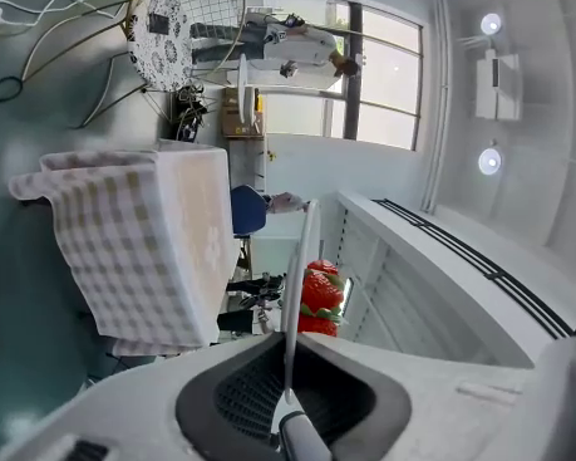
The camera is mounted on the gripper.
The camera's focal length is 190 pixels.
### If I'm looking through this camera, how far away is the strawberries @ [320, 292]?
12 centimeters

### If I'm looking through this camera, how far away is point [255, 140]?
351 centimeters

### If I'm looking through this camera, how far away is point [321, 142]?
377 centimeters

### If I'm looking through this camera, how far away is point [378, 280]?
293 centimeters

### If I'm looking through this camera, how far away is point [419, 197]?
440 centimeters

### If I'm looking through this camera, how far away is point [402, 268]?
240 centimeters

